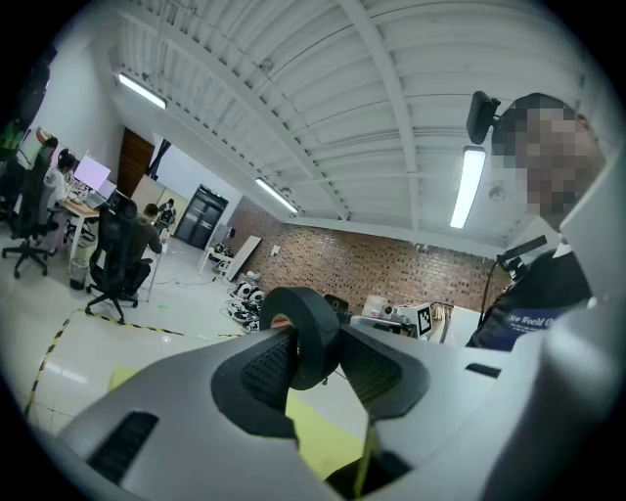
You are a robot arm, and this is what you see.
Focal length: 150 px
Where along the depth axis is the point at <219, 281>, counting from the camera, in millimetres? 3817 millimetres from the camera.
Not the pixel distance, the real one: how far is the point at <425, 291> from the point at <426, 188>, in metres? Around 1.546 metres, point to point.
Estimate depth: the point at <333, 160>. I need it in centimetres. Somewhere near 203.4 centimetres.
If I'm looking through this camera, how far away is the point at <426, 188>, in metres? I'd say 1.699 metres.
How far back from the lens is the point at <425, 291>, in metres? Roughly 1.982 metres.
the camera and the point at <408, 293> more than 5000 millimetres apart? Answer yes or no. No.
